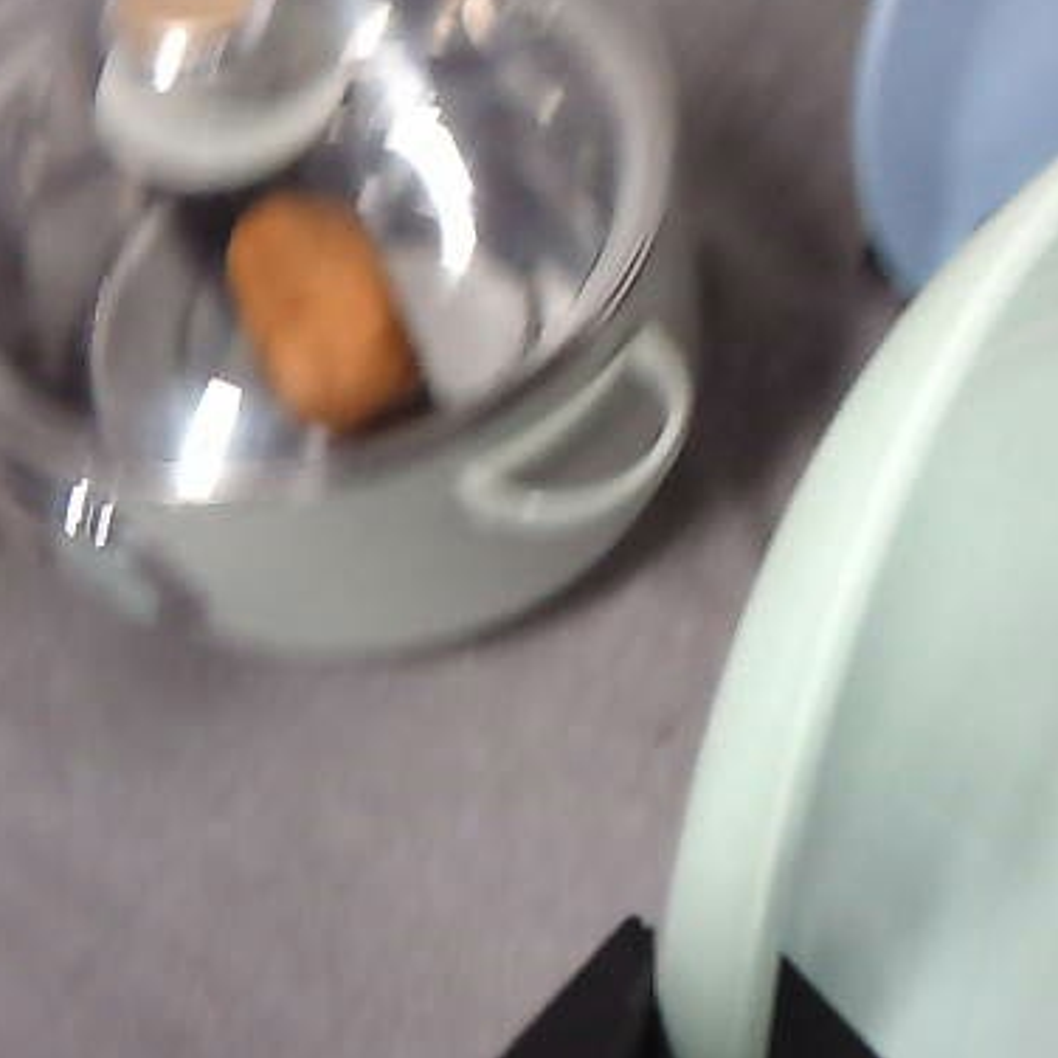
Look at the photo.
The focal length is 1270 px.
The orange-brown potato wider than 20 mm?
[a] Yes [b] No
a
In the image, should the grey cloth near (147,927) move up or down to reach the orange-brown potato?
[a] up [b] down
a
